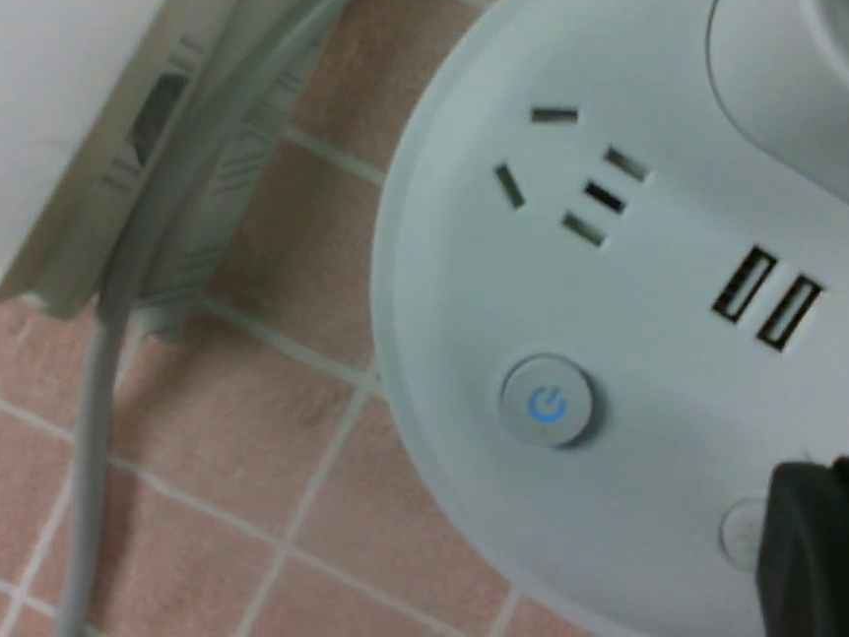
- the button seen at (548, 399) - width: 15 millimetres
